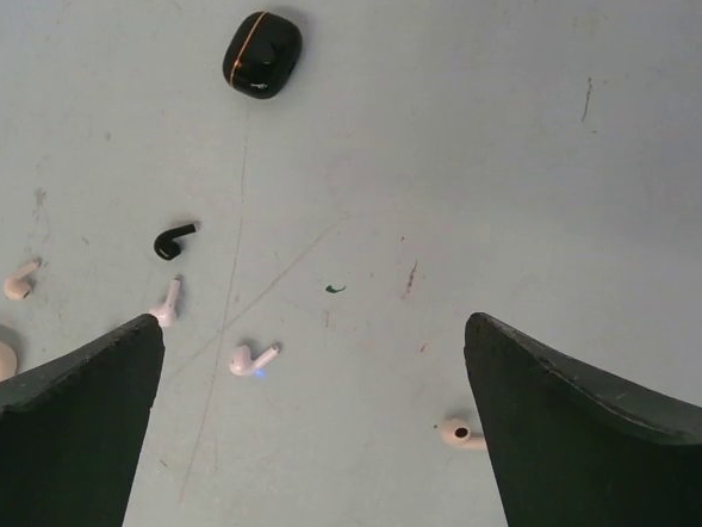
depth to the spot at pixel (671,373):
27 cm.
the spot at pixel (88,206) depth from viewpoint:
36 cm.
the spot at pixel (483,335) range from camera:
14 cm.
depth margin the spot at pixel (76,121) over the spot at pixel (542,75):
7 cm.
